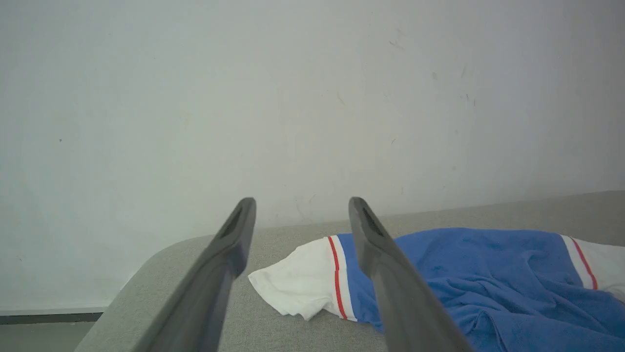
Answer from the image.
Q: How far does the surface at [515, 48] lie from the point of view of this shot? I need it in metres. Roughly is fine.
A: 0.48 metres or so.
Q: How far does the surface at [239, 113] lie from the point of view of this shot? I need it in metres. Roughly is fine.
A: 0.51 metres or so.
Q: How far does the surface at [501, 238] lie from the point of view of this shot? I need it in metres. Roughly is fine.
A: 0.31 metres or so.
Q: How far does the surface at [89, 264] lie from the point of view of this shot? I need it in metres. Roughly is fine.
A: 0.67 metres or so.
